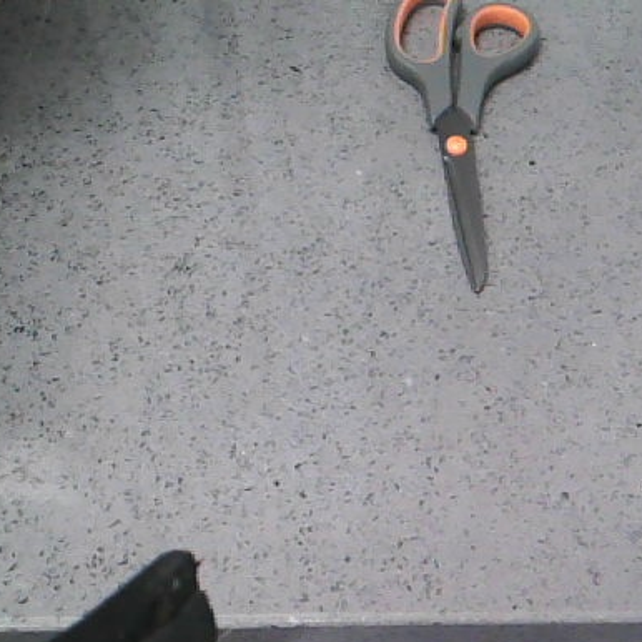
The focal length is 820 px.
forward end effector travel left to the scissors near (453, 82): 332 mm
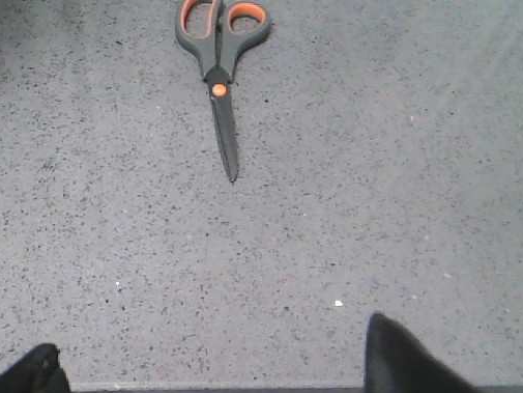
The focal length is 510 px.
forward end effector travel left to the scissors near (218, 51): 332 mm
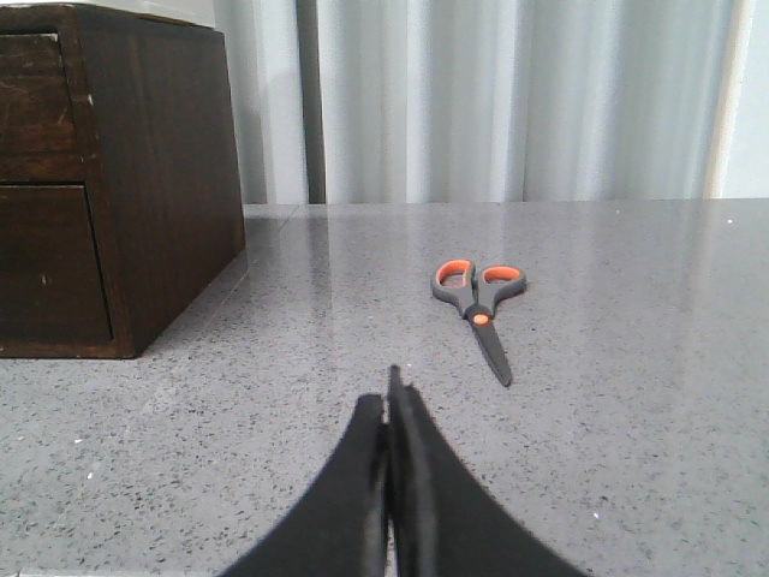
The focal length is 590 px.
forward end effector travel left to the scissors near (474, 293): 334 mm
